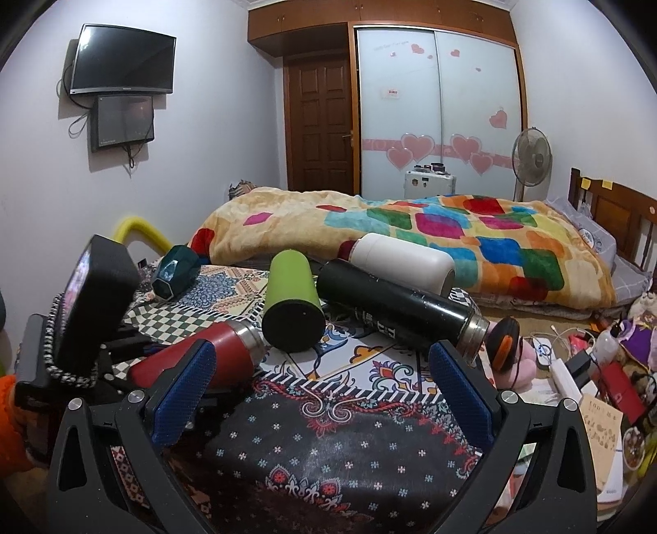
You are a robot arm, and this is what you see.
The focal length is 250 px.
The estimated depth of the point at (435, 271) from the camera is 27.6 cm.
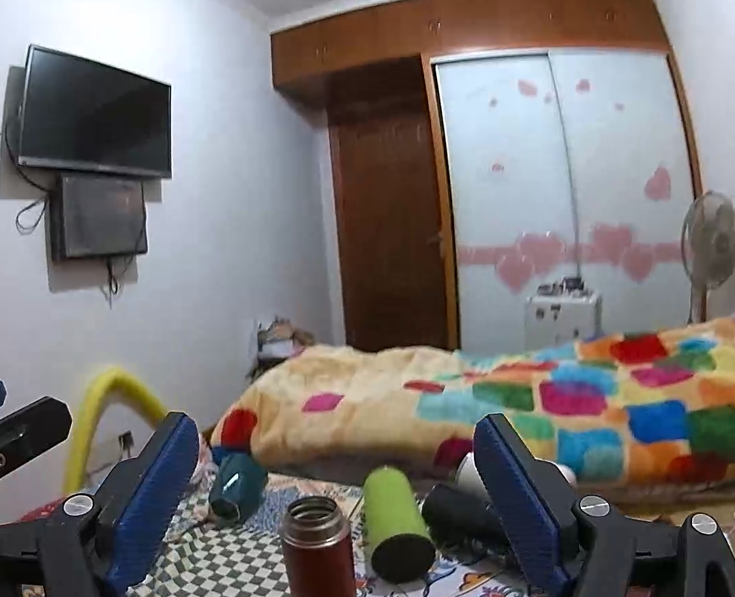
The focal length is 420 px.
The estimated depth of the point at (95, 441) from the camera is 122.8 cm.
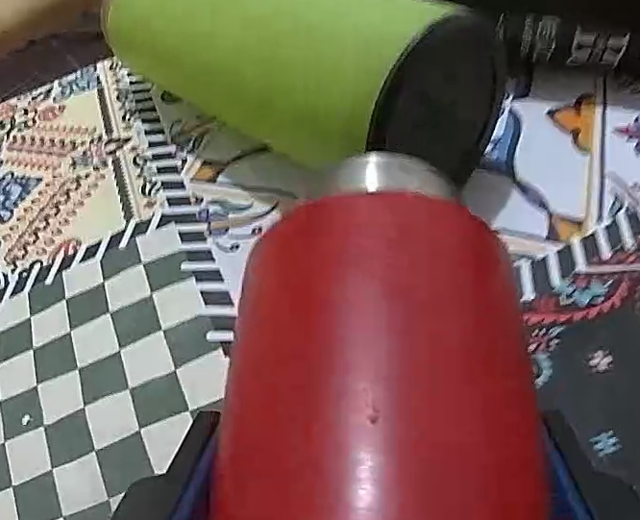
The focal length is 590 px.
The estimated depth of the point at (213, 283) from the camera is 18.2 cm.
